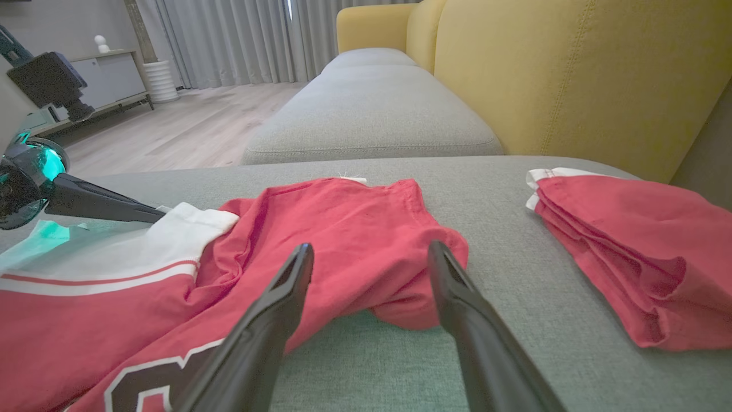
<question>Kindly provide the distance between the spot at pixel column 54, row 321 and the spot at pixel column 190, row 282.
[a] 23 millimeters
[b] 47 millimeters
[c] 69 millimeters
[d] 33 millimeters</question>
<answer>[c] 69 millimeters</answer>
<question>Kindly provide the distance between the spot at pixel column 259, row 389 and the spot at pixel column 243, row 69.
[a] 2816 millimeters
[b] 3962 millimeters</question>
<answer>[b] 3962 millimeters</answer>
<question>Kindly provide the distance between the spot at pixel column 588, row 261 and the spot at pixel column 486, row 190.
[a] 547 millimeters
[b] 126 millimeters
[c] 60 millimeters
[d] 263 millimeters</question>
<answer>[b] 126 millimeters</answer>
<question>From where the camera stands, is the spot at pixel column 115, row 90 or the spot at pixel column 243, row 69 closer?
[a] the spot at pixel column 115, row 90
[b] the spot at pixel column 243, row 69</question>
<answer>[a] the spot at pixel column 115, row 90</answer>
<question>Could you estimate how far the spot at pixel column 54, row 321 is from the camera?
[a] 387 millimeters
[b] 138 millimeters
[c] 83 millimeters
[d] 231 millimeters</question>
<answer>[b] 138 millimeters</answer>
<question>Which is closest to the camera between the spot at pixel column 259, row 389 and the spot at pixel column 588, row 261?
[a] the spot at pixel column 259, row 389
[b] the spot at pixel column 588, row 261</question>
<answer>[a] the spot at pixel column 259, row 389</answer>
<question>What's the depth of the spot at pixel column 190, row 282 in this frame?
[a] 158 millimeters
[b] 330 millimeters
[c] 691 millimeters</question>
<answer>[a] 158 millimeters</answer>
